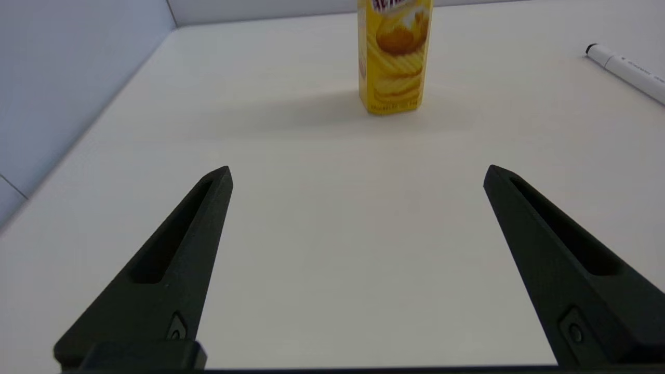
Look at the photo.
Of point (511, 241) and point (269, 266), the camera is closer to point (511, 241).
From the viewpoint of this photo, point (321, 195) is 0.278 m away.
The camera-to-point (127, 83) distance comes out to 0.453 m.
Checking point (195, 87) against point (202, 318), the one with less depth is point (202, 318).
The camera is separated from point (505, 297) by 0.204 m.
